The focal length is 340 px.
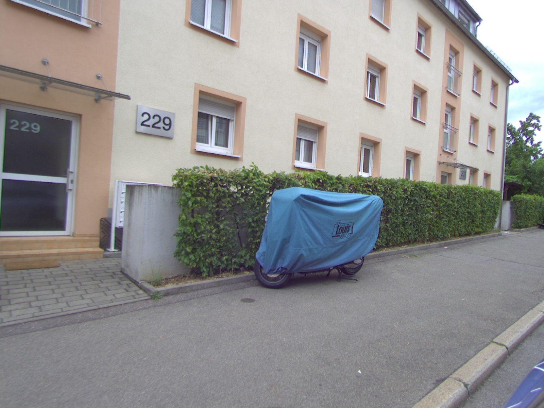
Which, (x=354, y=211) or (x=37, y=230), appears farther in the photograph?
(x=37, y=230)

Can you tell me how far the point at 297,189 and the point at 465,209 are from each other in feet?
25.9

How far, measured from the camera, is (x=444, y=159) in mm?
15324

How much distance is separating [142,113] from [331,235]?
14.3 ft

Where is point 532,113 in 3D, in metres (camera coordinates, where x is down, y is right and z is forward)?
(-7.25, 21.77, 27.97)

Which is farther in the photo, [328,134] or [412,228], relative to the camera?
[328,134]

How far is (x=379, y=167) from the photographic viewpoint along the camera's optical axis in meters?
12.0

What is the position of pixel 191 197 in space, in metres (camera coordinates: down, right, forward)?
(-0.09, -1.05, 4.41)

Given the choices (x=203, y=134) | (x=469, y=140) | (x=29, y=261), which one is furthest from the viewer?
(x=469, y=140)

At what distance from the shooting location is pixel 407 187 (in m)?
8.08

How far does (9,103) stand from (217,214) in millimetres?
3843

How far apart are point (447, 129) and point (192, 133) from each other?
524 inches

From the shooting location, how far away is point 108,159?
20.5ft

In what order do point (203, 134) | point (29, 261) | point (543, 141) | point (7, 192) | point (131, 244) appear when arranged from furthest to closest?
1. point (543, 141)
2. point (203, 134)
3. point (7, 192)
4. point (29, 261)
5. point (131, 244)

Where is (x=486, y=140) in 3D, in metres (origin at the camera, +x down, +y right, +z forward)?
(-3.38, 11.78, 18.45)

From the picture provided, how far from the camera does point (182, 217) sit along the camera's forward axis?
4.39 metres

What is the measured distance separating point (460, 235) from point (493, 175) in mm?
11846

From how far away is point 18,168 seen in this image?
5.53m

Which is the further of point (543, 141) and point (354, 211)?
point (543, 141)

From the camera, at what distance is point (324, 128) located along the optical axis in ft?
32.8

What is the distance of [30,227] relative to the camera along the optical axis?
567cm

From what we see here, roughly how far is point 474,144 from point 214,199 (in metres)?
17.4

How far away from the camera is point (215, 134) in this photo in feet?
27.3
